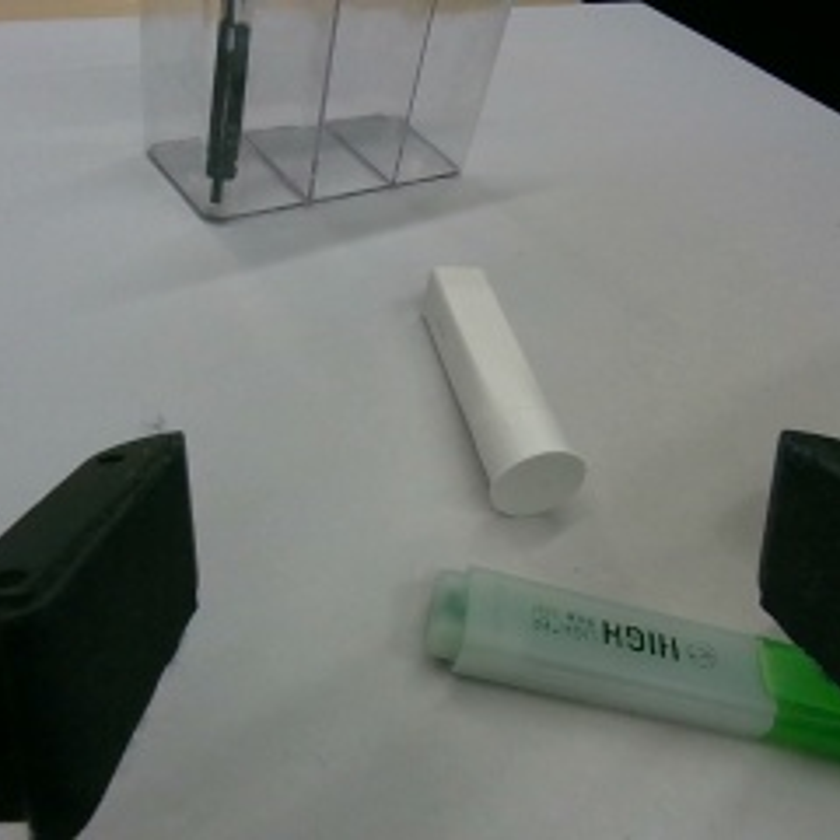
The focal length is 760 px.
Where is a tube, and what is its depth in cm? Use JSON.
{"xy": [491, 372], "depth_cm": 22.1}
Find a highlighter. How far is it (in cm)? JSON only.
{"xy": [624, 652], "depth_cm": 17.4}
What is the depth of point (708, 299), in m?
0.32
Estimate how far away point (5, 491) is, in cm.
18.3
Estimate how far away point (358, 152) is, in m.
0.29
